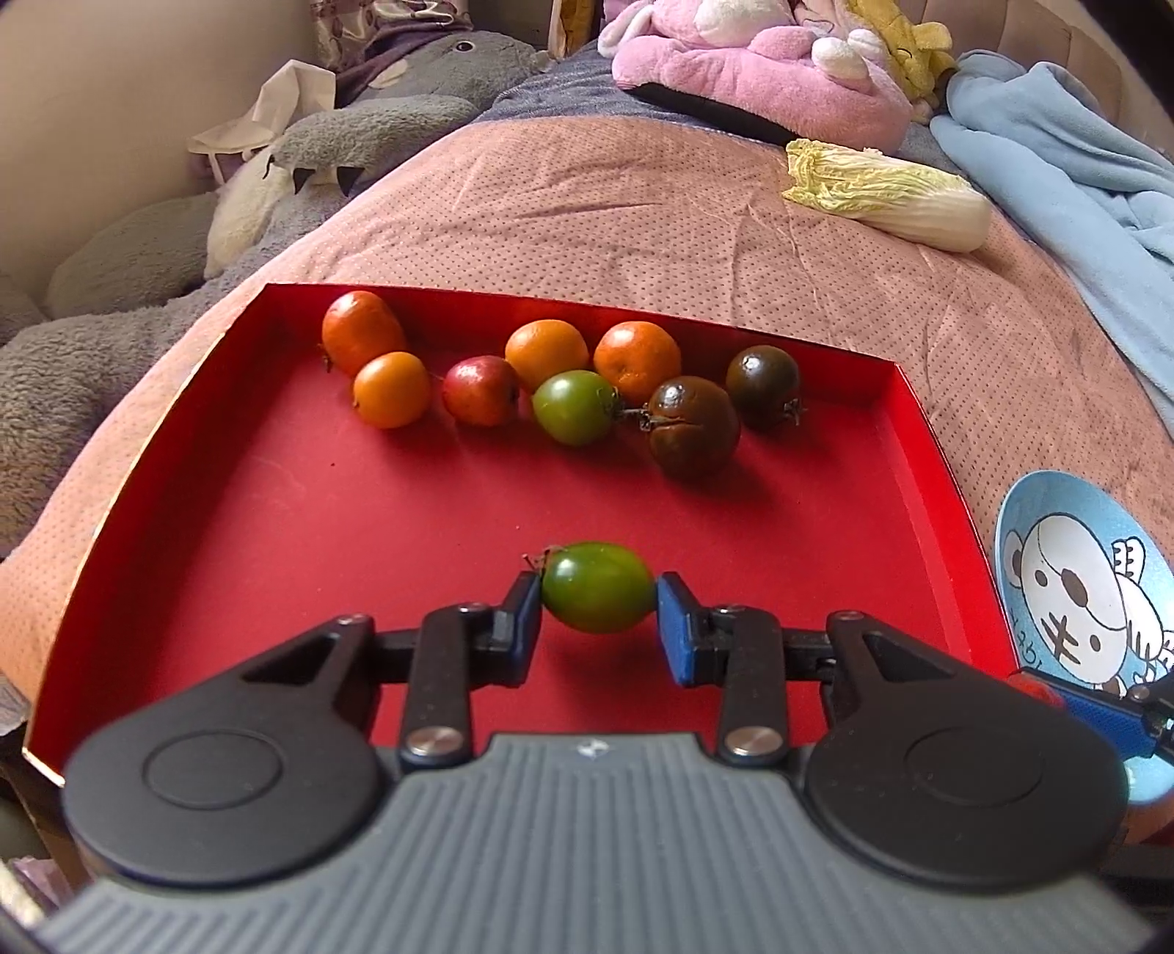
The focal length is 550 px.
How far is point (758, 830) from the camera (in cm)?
4.6
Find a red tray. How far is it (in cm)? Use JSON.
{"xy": [308, 506], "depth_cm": 19.0}
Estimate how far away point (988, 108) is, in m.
0.639
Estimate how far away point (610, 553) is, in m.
0.146
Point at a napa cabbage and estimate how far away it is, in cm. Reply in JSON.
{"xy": [888, 194], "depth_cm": 39.5}
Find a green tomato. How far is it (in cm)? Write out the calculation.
Position in the image: (597, 588)
Edges: (580, 542), (614, 633)
Apparent span = sqrt((614 - 580)**2 + (633 - 542)**2) = 97 px
Actual span ~ 2.7 cm
Distance from the camera = focal length * actual span / apparent span = 550 * 2.7 / 97 = 15.3 cm
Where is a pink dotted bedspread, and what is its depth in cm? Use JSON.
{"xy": [660, 213], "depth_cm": 36.9}
